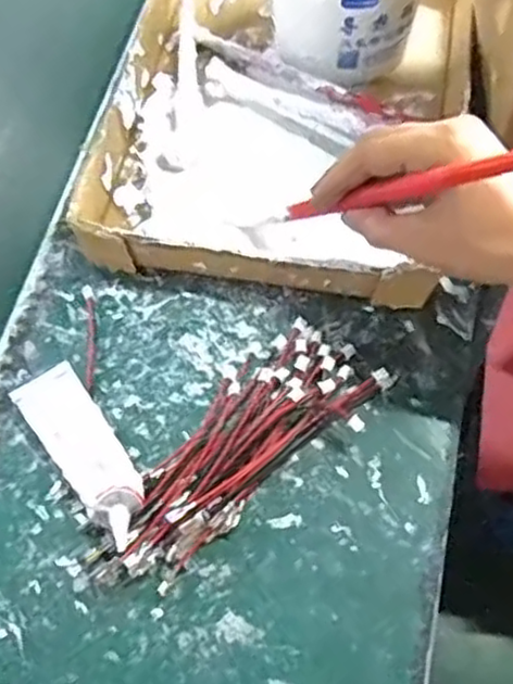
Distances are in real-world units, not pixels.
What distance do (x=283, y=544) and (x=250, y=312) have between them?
15.0 centimetres

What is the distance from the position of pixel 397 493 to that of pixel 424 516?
2.0 cm

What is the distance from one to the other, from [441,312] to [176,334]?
0.549ft

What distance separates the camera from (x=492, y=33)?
49.4 centimetres

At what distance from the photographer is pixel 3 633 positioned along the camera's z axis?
1.248ft

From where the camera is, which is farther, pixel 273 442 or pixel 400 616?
pixel 273 442

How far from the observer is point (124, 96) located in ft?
1.722

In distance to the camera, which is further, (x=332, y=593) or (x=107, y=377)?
(x=107, y=377)

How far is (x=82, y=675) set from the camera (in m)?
0.367

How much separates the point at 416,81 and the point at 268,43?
117mm

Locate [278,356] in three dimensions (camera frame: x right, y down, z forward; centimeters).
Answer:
(1.4, 1.0, 43.7)

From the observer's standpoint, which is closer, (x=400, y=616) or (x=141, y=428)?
(x=400, y=616)

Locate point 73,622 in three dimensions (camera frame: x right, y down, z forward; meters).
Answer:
(-0.097, 0.149, 0.381)

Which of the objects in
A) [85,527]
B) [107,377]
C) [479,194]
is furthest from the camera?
[107,377]

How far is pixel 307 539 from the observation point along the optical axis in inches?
15.35

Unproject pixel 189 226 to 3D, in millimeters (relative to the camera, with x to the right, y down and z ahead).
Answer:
(-43, -75, 496)

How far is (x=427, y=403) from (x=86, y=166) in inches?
10.31

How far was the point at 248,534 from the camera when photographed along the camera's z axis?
0.395 metres

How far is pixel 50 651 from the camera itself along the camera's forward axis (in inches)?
14.75

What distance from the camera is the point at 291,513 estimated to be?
1.304ft

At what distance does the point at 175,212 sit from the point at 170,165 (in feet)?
0.130

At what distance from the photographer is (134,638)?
14.71 inches

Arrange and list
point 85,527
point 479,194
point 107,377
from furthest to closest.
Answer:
1. point 107,377
2. point 85,527
3. point 479,194
